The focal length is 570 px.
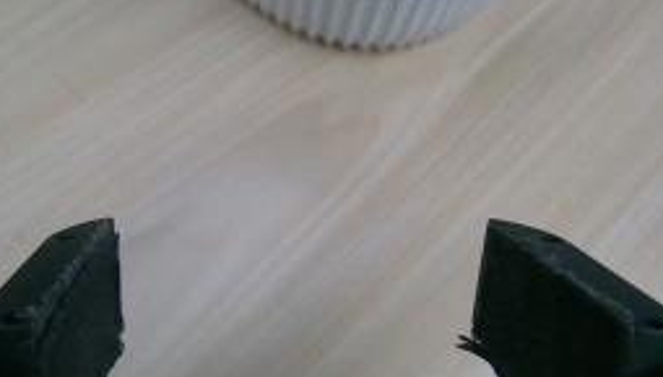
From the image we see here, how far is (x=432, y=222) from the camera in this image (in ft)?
0.681

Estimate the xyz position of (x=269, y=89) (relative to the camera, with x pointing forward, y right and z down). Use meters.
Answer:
(0.225, -0.025, -0.039)

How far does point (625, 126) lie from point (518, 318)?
18.1cm

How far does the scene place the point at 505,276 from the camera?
3.79 inches

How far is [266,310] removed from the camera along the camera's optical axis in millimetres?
181

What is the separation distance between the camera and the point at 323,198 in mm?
205

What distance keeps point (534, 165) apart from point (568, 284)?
154 millimetres

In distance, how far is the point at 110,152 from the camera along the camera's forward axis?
0.199 m

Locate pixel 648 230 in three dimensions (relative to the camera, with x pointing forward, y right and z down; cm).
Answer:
(22.2, 11.4, 1.6)

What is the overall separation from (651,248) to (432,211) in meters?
0.079

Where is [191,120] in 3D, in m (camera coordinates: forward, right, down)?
(0.211, -0.054, -0.026)

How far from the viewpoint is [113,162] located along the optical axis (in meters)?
0.197

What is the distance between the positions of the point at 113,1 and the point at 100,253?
18.4 cm

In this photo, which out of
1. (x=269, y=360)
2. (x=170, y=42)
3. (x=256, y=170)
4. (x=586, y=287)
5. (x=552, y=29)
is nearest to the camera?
(x=586, y=287)

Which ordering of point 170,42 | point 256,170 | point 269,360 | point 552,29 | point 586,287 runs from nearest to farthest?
point 586,287 → point 269,360 → point 256,170 → point 170,42 → point 552,29

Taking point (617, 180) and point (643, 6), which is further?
point (643, 6)

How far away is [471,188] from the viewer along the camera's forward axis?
21.8 centimetres

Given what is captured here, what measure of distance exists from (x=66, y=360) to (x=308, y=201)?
13.6 centimetres

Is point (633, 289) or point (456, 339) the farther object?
point (456, 339)

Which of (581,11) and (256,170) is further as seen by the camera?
(581,11)

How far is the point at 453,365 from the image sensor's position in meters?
0.183

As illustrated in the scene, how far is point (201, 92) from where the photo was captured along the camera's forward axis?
0.219 m

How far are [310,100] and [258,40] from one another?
0.037 m
